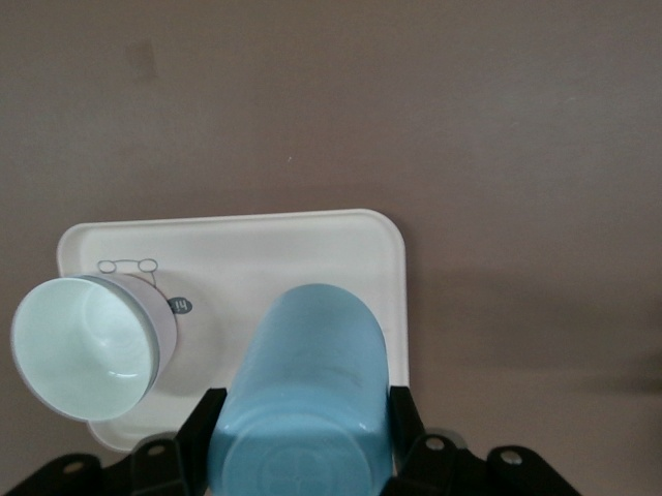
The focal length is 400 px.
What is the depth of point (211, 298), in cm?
35.2
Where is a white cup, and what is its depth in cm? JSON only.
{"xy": [95, 336], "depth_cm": 36.0}
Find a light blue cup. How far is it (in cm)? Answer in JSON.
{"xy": [302, 431], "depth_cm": 11.6}
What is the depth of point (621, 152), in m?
0.285
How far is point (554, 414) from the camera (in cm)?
32.7
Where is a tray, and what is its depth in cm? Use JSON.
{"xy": [219, 269], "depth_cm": 34.5}
